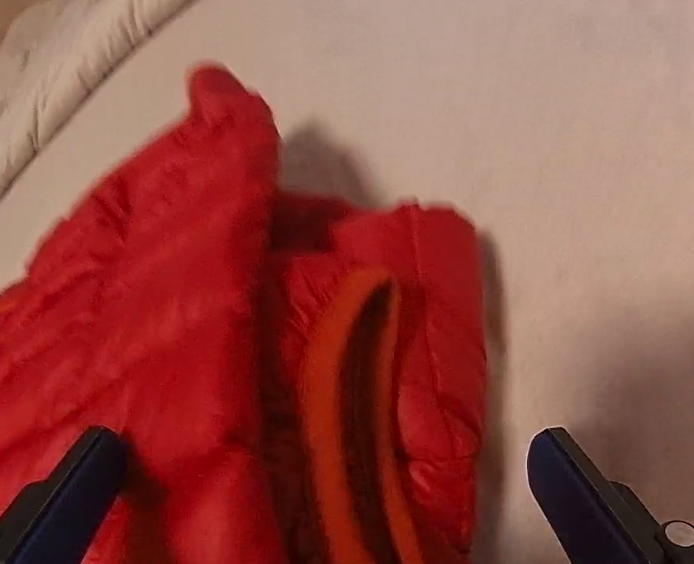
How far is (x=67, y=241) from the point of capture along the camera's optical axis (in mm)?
200

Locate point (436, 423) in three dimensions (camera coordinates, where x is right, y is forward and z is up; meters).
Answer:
(0.022, 0.116, -0.035)

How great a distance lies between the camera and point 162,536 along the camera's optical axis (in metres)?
0.091

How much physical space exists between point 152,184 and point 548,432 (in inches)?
6.54

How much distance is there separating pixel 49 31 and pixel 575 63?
49.99 inches

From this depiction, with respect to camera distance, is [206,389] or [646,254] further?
[646,254]

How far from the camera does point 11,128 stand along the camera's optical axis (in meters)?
0.639

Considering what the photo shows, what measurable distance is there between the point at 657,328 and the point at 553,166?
0.072 metres

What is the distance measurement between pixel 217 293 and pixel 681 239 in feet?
0.463

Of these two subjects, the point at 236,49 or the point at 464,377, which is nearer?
the point at 464,377

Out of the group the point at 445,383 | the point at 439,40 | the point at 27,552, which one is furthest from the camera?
the point at 439,40

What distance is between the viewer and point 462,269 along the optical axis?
142 millimetres

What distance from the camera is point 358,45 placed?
0.272 m

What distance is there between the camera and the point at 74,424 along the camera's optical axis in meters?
0.124

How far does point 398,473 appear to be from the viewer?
113mm

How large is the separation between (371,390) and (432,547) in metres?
0.044

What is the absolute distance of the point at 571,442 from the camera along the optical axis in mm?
92

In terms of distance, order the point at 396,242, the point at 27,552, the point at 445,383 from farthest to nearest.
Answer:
the point at 396,242
the point at 445,383
the point at 27,552

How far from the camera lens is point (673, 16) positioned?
0.158 meters

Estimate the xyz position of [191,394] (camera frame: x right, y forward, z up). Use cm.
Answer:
(-3.5, 10.4, -2.5)

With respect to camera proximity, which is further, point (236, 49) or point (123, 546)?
point (236, 49)

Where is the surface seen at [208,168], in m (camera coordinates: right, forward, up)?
(-0.048, 0.163, 0.040)

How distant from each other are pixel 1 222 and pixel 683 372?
32.43 inches
